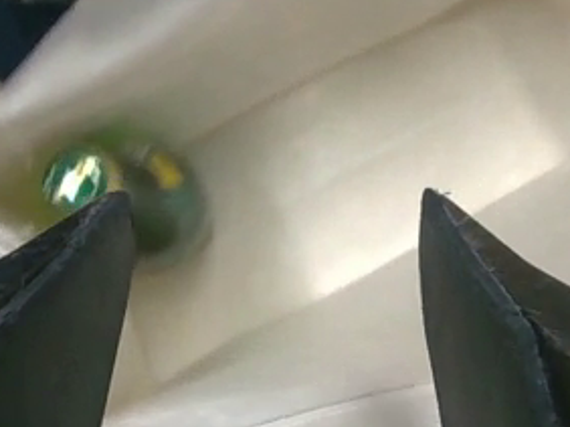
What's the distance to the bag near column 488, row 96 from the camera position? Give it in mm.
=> Roughly 486 millimeters.
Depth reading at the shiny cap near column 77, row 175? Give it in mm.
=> It's about 304 millimeters away.
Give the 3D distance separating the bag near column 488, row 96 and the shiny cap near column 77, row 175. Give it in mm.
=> Just about 280 millimeters.
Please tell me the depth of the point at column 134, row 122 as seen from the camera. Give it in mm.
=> Close to 388 millimeters.
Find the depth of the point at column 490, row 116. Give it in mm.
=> About 485 millimeters from the camera.
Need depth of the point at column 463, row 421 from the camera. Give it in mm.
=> 107 millimeters, roughly.
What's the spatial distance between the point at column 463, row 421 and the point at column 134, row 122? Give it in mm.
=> My estimate is 306 millimeters.
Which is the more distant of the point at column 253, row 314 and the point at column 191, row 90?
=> The point at column 253, row 314, it's more distant.
